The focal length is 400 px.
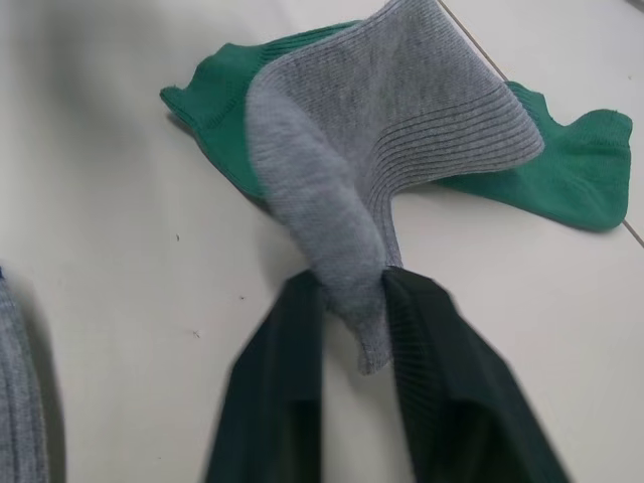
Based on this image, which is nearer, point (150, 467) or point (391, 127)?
point (150, 467)

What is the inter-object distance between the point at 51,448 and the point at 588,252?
226mm

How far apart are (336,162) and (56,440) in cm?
9.4

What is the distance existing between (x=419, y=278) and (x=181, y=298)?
0.236 ft

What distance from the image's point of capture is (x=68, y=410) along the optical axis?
0.309ft

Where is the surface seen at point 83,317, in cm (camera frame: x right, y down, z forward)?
(-6.5, 2.1, 10.7)

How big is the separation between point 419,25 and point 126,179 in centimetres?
11.2

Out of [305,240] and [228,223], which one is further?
[228,223]

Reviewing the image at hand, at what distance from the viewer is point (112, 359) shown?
10.3 centimetres

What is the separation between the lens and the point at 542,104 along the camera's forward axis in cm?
24.9

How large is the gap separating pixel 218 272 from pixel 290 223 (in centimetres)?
4.4

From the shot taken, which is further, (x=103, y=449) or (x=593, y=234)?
(x=593, y=234)

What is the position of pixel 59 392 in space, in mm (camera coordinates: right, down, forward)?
(-64, 37, 96)

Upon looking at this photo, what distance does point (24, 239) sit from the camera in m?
0.114

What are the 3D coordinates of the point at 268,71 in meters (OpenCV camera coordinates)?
(-0.014, -0.045, 0.104)

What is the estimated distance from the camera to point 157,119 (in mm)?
156

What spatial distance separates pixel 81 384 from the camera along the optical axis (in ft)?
0.320

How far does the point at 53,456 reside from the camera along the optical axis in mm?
89

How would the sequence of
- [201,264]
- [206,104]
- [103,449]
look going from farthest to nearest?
1. [206,104]
2. [201,264]
3. [103,449]

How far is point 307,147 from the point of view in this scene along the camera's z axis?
0.095m

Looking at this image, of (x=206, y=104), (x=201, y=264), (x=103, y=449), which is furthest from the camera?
(x=206, y=104)

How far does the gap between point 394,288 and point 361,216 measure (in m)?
0.020

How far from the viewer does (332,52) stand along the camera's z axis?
112mm
